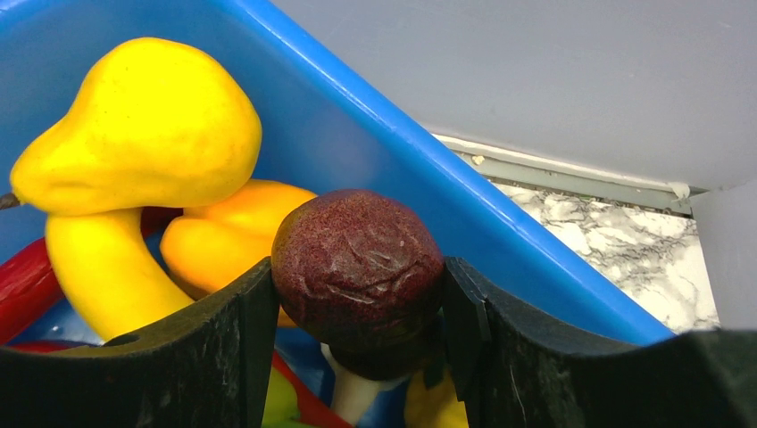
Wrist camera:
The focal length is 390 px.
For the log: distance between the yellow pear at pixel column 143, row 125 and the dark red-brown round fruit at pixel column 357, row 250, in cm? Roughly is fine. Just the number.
9
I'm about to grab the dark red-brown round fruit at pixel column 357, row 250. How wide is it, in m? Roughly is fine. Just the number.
0.06
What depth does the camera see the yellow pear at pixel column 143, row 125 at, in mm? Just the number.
131
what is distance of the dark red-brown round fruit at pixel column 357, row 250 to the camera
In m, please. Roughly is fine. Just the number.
0.12
